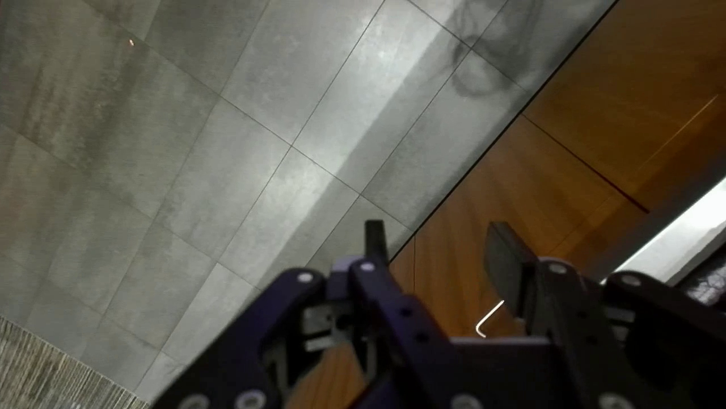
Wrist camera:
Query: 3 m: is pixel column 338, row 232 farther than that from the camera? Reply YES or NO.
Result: NO
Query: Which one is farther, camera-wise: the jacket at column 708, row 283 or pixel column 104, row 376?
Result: That's pixel column 104, row 376.
